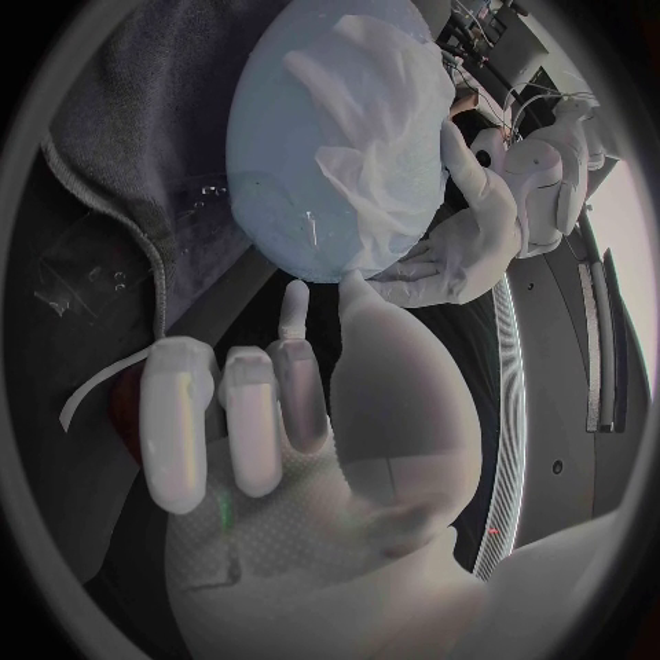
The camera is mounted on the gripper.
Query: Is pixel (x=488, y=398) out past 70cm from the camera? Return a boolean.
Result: True
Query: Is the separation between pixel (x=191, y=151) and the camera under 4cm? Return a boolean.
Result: False
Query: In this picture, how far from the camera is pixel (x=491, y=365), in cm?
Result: 116.8cm.
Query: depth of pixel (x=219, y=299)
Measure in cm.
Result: 23.3cm.
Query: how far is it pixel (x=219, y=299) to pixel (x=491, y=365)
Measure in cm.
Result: 182.1cm.
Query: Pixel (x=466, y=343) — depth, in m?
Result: 1.122m.
